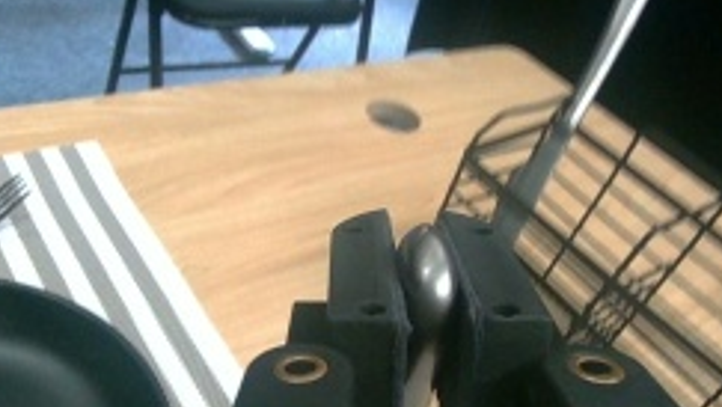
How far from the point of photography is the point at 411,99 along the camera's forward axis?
60.7 cm

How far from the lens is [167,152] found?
46.1 centimetres

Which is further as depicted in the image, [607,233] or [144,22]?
[144,22]

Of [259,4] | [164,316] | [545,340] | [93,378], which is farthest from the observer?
[259,4]

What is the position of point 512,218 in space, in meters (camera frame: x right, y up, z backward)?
(0.083, -0.009, -0.357)

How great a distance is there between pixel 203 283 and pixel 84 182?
113 millimetres

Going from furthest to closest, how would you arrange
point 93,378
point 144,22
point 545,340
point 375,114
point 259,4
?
point 144,22
point 259,4
point 375,114
point 93,378
point 545,340

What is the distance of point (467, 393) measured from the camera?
78 mm

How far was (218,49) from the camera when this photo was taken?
5.912ft

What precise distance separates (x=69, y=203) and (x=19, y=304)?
10.9 centimetres

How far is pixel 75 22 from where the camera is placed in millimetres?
1755

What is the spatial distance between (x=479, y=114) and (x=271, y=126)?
20.9 centimetres

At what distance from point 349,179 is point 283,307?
0.463 ft

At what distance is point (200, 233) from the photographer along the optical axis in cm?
40.8

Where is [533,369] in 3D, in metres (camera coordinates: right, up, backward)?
(0.020, -0.020, -0.075)

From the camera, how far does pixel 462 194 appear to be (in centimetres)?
50.9

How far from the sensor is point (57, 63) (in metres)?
1.584

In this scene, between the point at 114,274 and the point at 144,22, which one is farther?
the point at 144,22

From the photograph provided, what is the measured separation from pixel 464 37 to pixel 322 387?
169.8 cm

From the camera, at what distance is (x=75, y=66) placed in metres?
1.596

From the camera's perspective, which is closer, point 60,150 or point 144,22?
point 60,150

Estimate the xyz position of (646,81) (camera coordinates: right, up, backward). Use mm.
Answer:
(643, 273, -1483)

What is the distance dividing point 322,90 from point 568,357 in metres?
0.524
